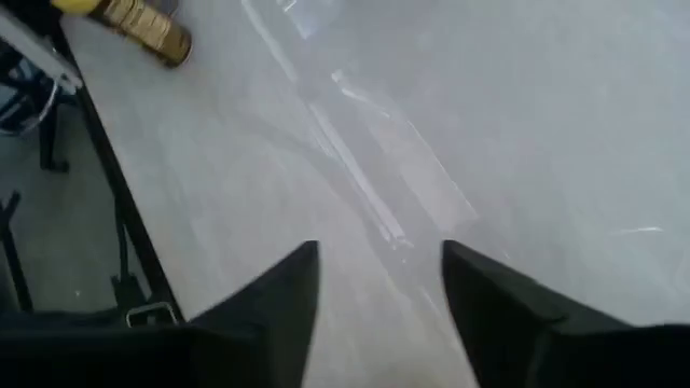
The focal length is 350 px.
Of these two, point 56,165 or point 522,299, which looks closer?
point 522,299

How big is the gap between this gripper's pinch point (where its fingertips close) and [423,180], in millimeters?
184

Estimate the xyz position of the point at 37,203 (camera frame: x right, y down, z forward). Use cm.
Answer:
(-156.1, 4.0, 173.1)

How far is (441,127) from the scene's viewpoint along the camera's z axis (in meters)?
0.284

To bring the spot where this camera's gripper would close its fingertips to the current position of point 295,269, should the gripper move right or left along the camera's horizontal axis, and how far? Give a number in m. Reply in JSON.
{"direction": "left", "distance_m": 0.023}

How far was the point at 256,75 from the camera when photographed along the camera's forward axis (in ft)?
1.142

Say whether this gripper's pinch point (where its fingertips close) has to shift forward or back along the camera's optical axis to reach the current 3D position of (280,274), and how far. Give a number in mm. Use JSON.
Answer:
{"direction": "back", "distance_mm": 29}

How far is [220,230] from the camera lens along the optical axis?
34.0cm

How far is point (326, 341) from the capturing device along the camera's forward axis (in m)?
0.293

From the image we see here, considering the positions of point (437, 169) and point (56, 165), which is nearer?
point (437, 169)

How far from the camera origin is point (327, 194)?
309 millimetres

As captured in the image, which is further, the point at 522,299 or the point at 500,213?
the point at 500,213

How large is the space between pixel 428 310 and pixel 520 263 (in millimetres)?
76

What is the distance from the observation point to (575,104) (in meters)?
0.255

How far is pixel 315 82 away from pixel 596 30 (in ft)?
0.741

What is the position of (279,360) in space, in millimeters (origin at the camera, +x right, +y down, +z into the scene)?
(-13, 31, 65)

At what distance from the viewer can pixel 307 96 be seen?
0.326 metres

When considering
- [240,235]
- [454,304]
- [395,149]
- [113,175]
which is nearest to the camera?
[454,304]

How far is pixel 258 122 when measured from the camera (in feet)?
1.117

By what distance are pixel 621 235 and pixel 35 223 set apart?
229.3 cm

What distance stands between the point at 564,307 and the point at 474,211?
21.2 cm

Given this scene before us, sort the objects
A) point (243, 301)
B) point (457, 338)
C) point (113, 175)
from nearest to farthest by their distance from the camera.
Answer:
point (243, 301) < point (457, 338) < point (113, 175)

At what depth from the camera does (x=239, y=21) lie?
0.363 metres

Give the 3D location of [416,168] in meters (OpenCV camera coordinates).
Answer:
(0.054, -0.022, 0.286)

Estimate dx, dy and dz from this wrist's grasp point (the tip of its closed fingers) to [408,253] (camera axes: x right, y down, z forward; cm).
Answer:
(3.6, 2.8, 17.2)

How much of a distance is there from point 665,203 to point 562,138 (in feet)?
0.249

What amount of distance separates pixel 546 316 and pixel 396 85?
0.871 feet
